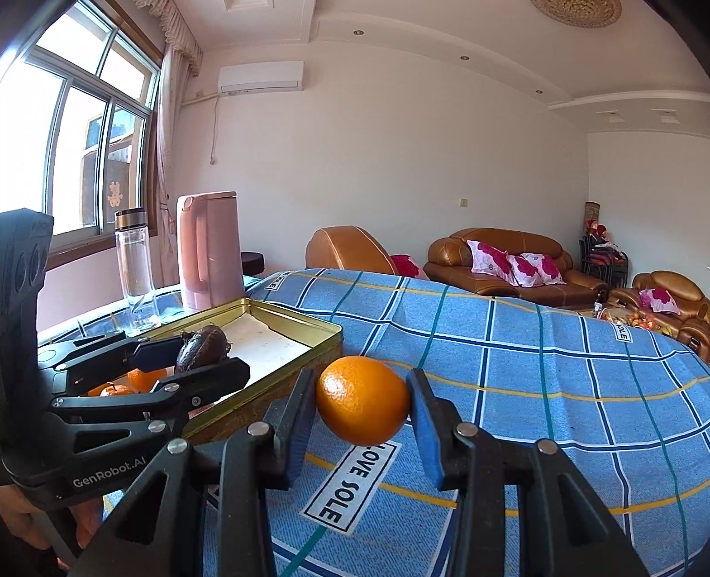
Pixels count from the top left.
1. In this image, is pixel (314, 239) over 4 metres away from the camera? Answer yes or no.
no
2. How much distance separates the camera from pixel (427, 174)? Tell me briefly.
Along the camera's viewing axis, pixel (427, 174) is 2.57 metres out.
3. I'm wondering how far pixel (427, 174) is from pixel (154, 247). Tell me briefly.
The actual distance between pixel (154, 247) and pixel (427, 174) is close to 2.62 metres.
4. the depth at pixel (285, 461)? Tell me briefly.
The camera is separated from pixel (285, 461) by 0.06 metres.
